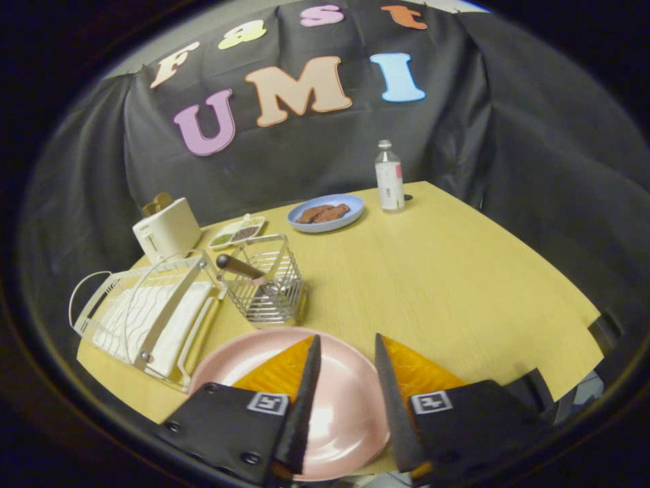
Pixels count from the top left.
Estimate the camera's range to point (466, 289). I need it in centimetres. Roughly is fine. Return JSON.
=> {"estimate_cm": 27}
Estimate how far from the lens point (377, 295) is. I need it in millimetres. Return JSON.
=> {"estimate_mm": 307}
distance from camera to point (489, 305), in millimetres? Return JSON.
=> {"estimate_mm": 227}
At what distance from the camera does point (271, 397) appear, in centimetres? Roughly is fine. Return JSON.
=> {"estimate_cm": 6}
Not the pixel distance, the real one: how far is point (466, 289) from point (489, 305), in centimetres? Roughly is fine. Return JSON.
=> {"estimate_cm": 5}
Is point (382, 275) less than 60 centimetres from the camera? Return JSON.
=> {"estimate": true}
